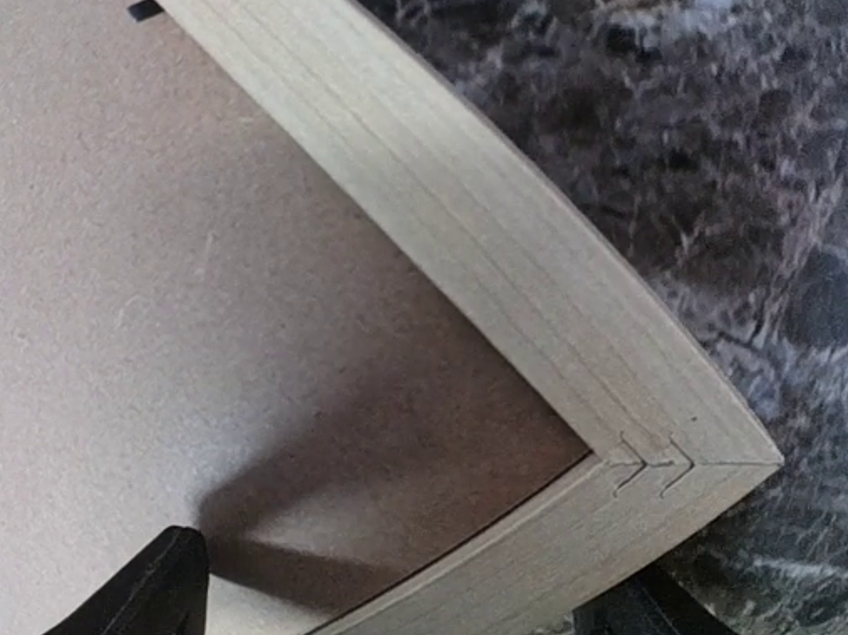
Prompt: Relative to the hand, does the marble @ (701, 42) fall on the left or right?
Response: right

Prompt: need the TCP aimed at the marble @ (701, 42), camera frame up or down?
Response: up

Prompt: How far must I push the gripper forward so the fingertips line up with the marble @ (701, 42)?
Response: 2.2 centimetres

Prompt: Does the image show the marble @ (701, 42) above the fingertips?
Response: yes

